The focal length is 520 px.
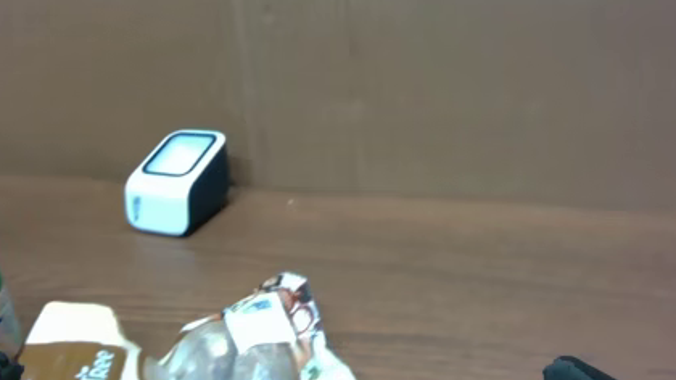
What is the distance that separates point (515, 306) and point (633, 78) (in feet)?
0.864

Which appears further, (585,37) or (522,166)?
(522,166)

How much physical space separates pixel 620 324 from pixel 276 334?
0.260m

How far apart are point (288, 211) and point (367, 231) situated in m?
0.110

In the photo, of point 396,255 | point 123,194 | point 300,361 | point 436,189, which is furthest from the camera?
point 123,194

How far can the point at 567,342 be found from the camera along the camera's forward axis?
39.1 cm

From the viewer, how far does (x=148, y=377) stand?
33.0 cm

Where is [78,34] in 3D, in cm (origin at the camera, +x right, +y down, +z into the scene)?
(-36.2, -21.7, 69.7)

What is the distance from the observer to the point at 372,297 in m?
0.454

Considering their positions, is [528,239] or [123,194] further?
[123,194]

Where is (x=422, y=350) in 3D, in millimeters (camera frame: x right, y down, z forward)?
(61, 117, 389)

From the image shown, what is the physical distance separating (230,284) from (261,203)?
0.182 m

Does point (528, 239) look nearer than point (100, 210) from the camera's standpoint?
Yes

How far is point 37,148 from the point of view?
81.1cm

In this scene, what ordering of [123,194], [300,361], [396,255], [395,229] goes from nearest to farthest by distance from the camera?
[300,361]
[396,255]
[395,229]
[123,194]

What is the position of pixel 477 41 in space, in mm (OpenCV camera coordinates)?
(143, -154, 552)

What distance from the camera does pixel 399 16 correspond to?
22.18 inches

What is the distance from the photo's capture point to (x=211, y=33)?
634 mm

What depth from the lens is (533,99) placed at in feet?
1.835

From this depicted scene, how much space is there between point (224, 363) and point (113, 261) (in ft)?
0.863

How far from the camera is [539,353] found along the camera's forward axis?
381 mm

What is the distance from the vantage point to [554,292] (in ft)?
1.469

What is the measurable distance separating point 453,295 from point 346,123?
0.260 m
